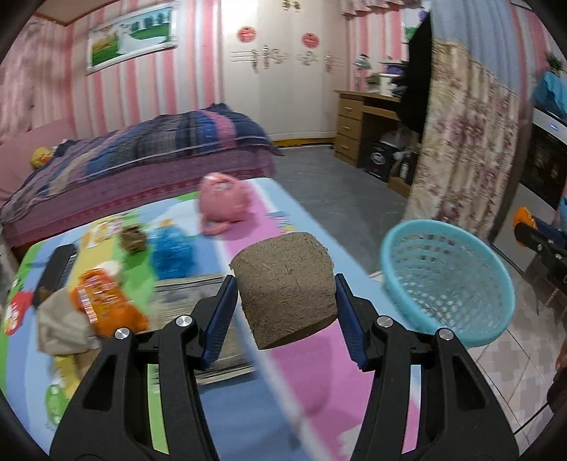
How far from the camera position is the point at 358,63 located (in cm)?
162.1

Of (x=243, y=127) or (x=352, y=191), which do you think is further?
(x=352, y=191)

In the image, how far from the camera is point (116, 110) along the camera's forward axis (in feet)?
6.403

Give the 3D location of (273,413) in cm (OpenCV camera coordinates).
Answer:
(-0.9, 16.1, 13.7)

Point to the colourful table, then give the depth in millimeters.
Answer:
(308, 383), 160 millimeters

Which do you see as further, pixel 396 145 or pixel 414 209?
pixel 396 145

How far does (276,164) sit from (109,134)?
1927 millimetres

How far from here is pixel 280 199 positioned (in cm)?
42.5

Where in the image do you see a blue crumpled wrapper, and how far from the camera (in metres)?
(172,255), 0.249 metres

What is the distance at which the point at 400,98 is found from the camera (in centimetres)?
119.2

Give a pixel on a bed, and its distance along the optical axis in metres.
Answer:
(142, 153), 0.872 metres

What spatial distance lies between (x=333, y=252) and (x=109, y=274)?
32.3cm

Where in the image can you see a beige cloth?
(60, 326)

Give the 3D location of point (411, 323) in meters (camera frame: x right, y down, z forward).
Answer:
(0.146, 0.111, 0.202)

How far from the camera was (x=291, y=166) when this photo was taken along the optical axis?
198.8cm

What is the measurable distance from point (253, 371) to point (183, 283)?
12.4 centimetres

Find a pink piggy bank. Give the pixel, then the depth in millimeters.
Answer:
(223, 202), 328 millimeters

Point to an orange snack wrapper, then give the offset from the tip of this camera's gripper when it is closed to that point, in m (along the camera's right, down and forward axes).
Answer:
[103, 298], offset (-0.229, 0.058, 0.067)

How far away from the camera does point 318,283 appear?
0.103 metres

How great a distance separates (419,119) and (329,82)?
5.531 feet

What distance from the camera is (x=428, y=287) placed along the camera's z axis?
38.6 cm

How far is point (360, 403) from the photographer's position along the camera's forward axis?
13.8 cm

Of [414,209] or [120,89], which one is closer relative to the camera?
[414,209]
